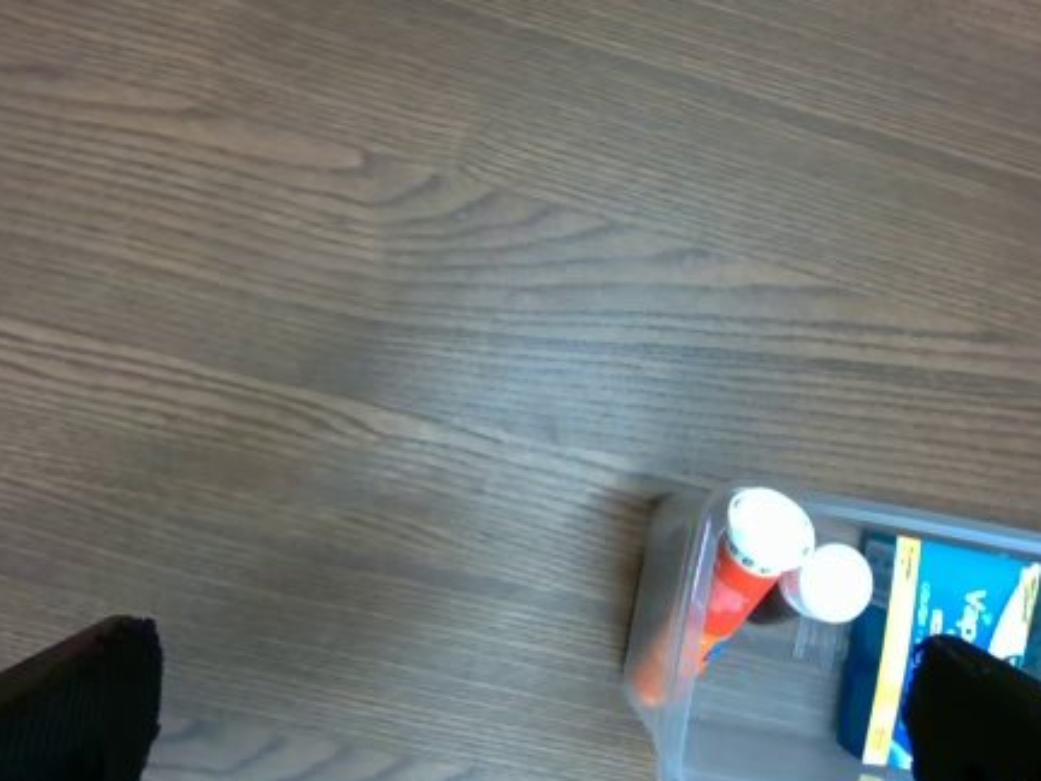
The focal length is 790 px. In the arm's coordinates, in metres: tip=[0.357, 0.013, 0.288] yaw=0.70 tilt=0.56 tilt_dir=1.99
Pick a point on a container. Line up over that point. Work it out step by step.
Container: at (738, 721)
Where the gripper would land: (424, 501)
Offset right in the picture ≈ 0.164 m
Offset up in the picture ≈ -0.114 m
Picture right, in the arm's axes = (cos(yaw), sin(yaw)) = (cos(0.70), sin(0.70)) = (0.765, 0.644)
Picture up, in the arm's axes = (-sin(yaw), cos(yaw)) = (-0.644, 0.765)
Move = offset right * picture right + offset up * picture up = 0.164 * (0.765, 0.644) + (-0.114) * (-0.644, 0.765) = (0.199, 0.018) m
New position = tip + move = (0.357, 0.013) + (0.199, 0.018) = (0.556, 0.031) m
Length of the move = sqrt(0.199^2 + 0.018^2) = 0.200 m
Already lined up (within 0.02 m)? 0.200 >= 0.02, so no
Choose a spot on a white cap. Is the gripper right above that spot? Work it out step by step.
White cap: at (825, 589)
Where the gripper would land: (424, 501)
Offset right in the picture ≈ 0.146 m
Offset up in the picture ≈ -0.026 m
Picture right, in the arm's axes = (cos(yaw), sin(yaw)) = (cos(0.70), sin(0.70)) = (0.765, 0.644)
Picture up, in the arm's axes = (-sin(yaw), cos(yaw)) = (-0.644, 0.765)
Move = offset right * picture right + offset up * picture up = 0.146 * (0.765, 0.644) + (-0.026) * (-0.644, 0.765) = (0.128, 0.074) m
New position = tip + move = (0.357, 0.013) + (0.128, 0.074) = (0.485, 0.087) m
Length of the move = sqrt(0.128^2 + 0.074^2) = 0.148 m
Lined up (within 0.02 m)? 0.148 >= 0.02, so no
